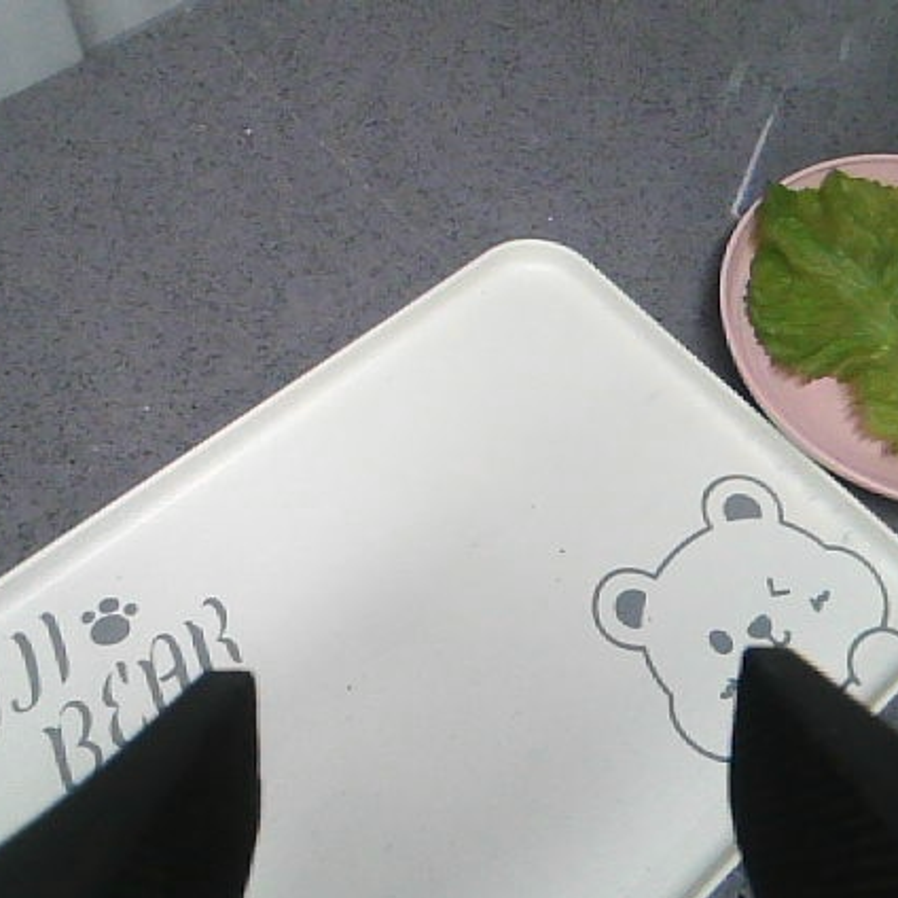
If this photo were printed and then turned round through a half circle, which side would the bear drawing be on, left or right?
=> left
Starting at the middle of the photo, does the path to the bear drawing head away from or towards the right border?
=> towards
